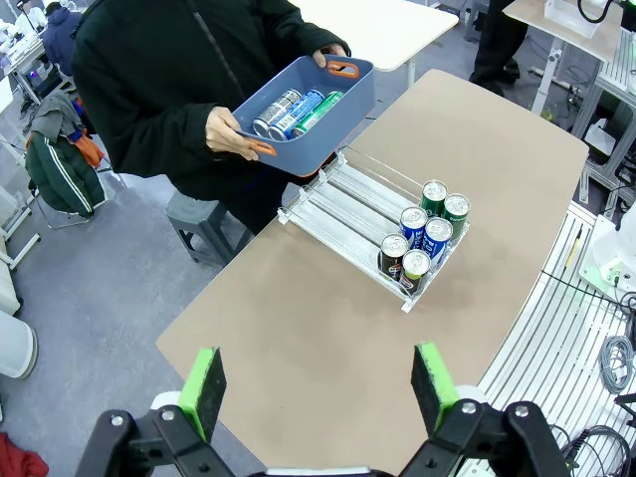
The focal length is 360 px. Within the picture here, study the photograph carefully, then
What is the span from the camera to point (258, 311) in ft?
2.497

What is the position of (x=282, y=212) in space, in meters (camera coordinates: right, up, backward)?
(-0.086, 0.063, -0.860)

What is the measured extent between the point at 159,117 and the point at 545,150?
1006 mm

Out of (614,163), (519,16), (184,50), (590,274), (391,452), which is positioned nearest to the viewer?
(391,452)

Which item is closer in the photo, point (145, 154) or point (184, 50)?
point (184, 50)

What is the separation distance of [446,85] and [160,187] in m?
1.882

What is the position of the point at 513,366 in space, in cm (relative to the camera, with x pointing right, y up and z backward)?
(46.8, -30.7, -73.3)

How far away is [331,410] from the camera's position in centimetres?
63.8

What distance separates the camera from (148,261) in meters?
1.936

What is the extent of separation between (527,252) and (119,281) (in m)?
2.034

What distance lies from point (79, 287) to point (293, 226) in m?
1.834

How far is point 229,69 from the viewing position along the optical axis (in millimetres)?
715

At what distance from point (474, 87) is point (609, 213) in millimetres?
1323

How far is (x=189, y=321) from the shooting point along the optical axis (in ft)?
2.527

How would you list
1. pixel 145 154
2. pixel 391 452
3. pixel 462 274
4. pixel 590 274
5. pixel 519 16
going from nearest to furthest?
pixel 391 452
pixel 145 154
pixel 462 274
pixel 590 274
pixel 519 16

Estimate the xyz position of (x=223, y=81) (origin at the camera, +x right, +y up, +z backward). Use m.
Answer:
(-0.208, 0.346, -0.719)

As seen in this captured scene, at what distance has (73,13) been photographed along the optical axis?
2.281 metres

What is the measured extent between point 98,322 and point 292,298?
1.622m

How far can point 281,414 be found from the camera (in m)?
0.646

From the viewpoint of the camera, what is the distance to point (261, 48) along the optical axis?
75.8 cm

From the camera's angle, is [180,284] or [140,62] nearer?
[140,62]

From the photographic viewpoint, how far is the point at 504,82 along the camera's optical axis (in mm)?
2345

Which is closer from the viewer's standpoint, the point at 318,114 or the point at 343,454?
the point at 343,454
